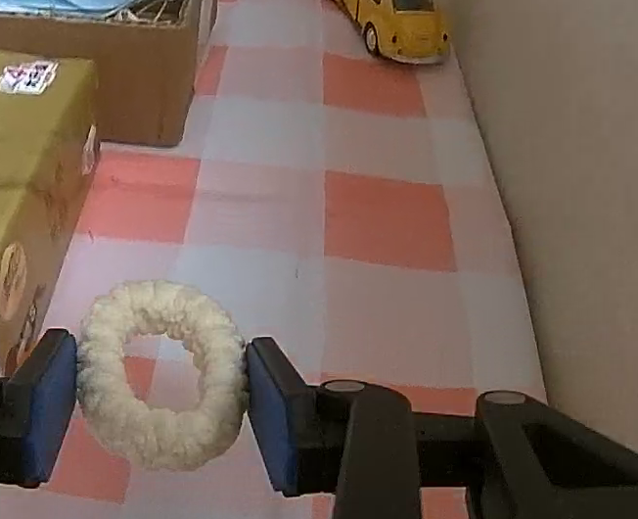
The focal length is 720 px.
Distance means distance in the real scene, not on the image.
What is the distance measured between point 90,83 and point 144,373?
0.371ft

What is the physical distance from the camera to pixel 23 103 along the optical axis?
23.7cm

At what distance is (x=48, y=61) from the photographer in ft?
0.857

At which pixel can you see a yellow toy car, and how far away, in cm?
(387,4), 40.1 cm

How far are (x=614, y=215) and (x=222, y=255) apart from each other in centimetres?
14.7

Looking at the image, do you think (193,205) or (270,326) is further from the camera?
(193,205)

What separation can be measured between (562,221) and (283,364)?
7.13 inches

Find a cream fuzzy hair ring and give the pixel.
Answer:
[161,387]

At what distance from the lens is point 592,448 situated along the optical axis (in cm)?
8.4

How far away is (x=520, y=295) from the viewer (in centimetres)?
29.0

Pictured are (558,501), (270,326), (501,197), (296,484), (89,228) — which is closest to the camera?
(558,501)

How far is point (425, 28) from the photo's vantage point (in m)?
0.404

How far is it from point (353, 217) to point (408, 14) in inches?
6.22

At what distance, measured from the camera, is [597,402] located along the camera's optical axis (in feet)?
0.745

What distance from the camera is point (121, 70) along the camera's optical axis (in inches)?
11.46

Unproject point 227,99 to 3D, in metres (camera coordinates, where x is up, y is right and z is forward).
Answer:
(0.081, -0.046, 0.362)

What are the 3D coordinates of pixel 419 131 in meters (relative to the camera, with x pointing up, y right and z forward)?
(0.063, 0.052, 0.363)

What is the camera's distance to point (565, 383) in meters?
0.251

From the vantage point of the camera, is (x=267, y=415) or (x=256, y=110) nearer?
(x=267, y=415)
